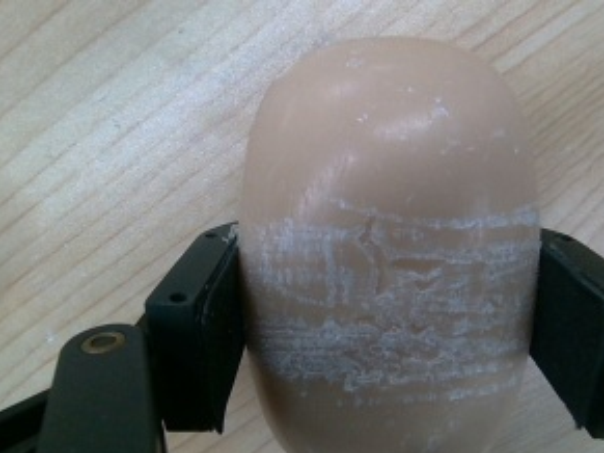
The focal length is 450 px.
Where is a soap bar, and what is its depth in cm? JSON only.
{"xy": [389, 212], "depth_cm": 6.5}
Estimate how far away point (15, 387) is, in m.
0.12
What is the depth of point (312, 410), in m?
0.07
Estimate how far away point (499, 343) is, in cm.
7.2
